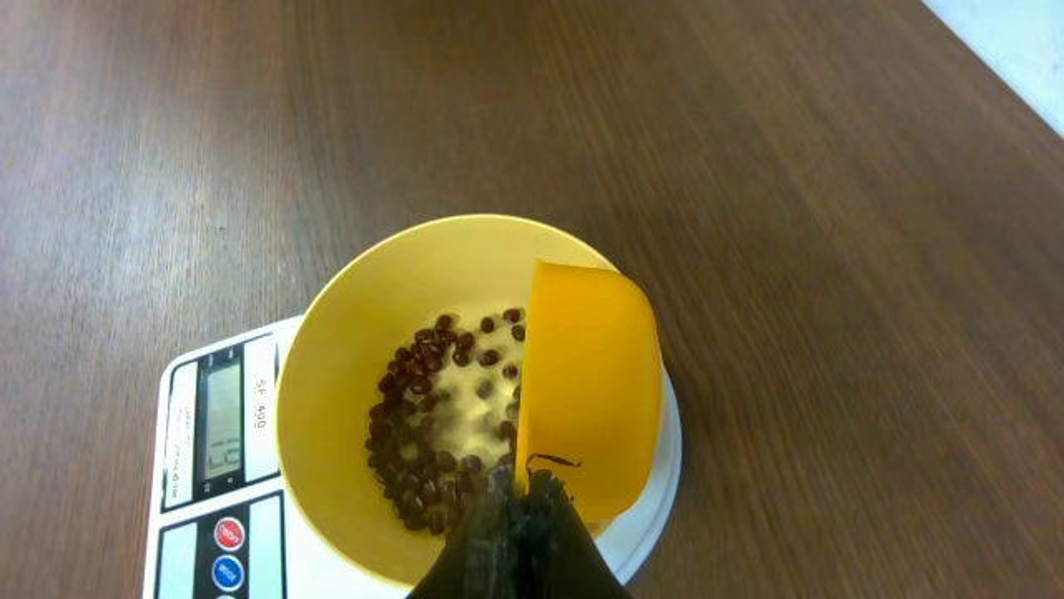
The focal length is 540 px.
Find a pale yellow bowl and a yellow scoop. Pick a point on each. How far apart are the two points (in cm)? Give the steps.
Pale yellow bowl: at (333, 383), depth ≈ 19.1 cm
Yellow scoop: at (592, 391), depth ≈ 11.8 cm
Difference in the image plane ≈ 8.3 cm
Depth difference = 19.1 − 11.8 = 7.3 cm
Straight-line distance = √(difference in the image plane² + depth difference²) = √(8.3² + 7.3²) = 11.1 cm
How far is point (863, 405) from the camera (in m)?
0.236
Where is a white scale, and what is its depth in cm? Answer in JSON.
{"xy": [183, 549], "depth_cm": 21.3}
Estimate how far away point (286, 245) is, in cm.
30.4
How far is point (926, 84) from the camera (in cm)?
32.6
